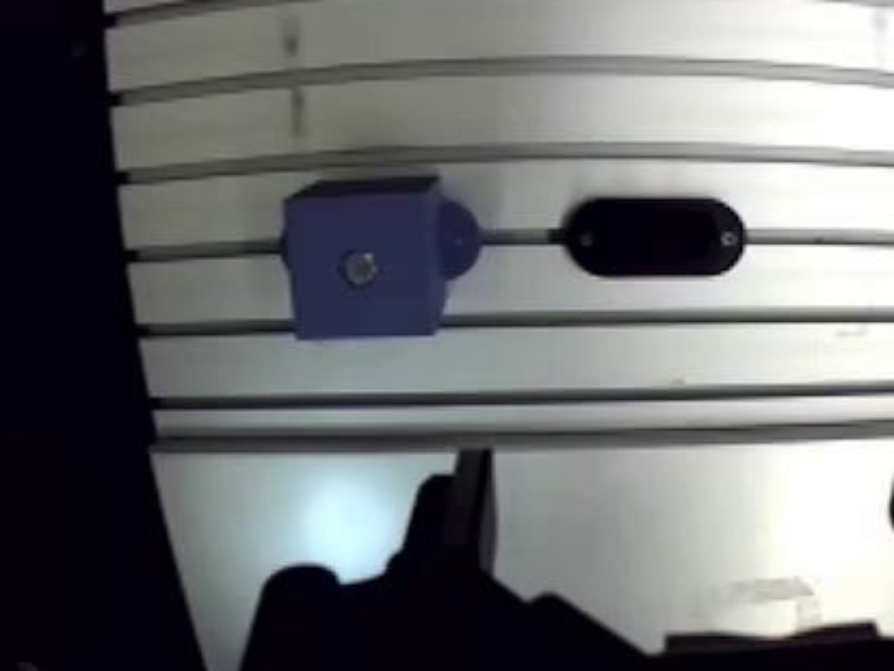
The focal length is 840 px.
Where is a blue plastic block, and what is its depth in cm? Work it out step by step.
Location: (382, 239)
Endpoints: (378, 181), (386, 335)
Size in the image = √((386 − 378)² + (335 − 181)²) = 154 px
Real size ≈ 7.9 cm
Depth = focal length × real size / size in the image = 840 × 7.9 / 154 = 43.1 cm
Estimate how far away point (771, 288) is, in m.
0.496
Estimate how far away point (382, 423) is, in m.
0.518
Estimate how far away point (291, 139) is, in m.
0.454
